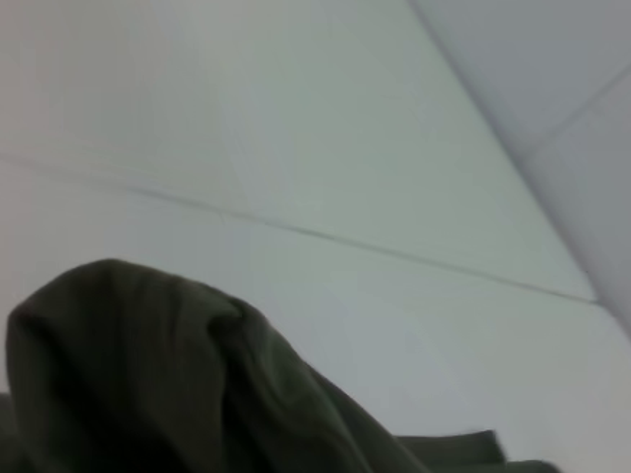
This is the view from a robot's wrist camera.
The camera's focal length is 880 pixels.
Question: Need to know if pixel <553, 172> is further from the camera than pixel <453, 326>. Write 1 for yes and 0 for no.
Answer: 1

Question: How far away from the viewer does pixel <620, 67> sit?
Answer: ~97.7 cm.

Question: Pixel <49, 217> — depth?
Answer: ~41.9 cm.

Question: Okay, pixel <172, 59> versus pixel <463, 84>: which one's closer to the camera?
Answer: Pixel <172, 59>.

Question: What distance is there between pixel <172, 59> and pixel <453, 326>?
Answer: ~28.0 cm.

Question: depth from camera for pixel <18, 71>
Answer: ~47.6 cm.

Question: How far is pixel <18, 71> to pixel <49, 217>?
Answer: ~10.5 cm.

